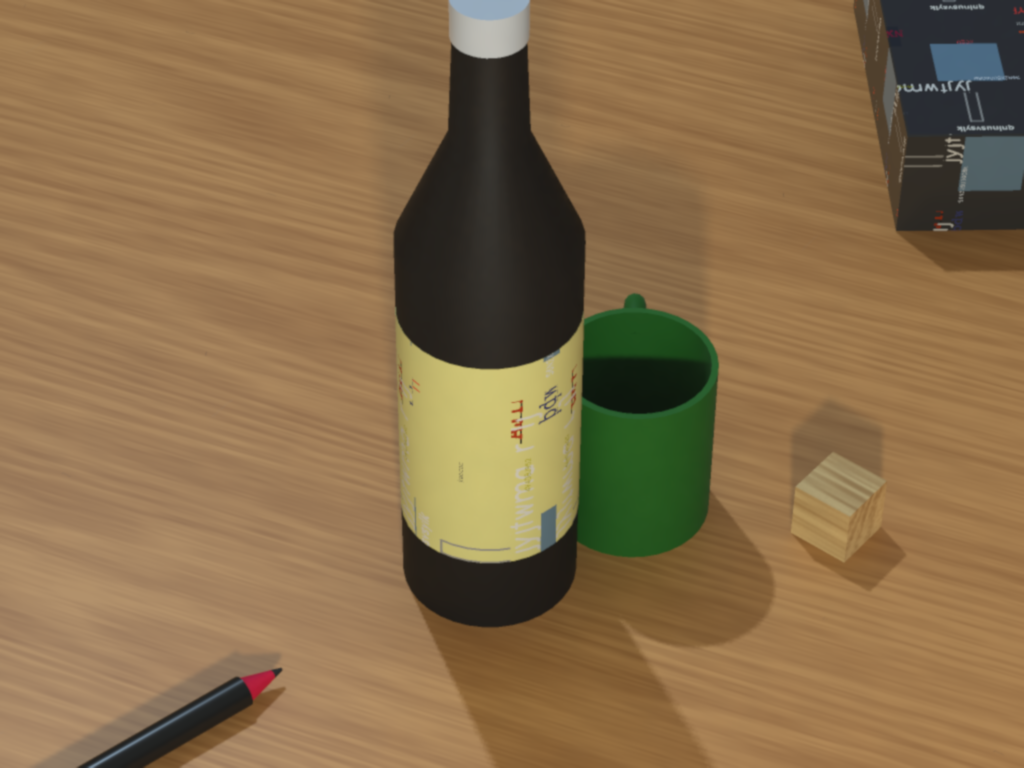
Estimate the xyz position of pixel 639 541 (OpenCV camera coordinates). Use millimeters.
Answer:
(56, 69, 1258)

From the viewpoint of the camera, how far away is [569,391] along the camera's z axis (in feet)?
3.822

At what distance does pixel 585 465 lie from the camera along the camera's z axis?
4.058ft

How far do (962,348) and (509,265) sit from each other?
1.116 ft

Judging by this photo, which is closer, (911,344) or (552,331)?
(552,331)

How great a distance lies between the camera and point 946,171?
1404 mm

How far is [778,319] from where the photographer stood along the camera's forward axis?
54.37 inches

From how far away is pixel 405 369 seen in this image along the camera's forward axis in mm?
1160

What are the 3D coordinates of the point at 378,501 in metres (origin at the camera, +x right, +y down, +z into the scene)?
(-0.060, 0.053, 1.290)

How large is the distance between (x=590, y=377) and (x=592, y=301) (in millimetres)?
120

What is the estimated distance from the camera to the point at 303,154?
1.473 metres

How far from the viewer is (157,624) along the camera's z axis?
123.5cm

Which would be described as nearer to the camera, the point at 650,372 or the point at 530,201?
the point at 530,201

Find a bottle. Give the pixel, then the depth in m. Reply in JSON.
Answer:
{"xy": [489, 345], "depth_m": 1.124}

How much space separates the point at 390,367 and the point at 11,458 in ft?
0.594

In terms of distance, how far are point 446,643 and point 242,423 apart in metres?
0.166

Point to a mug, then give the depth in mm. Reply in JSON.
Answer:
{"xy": [644, 454], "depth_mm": 1222}

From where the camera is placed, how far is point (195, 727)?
1.180 m
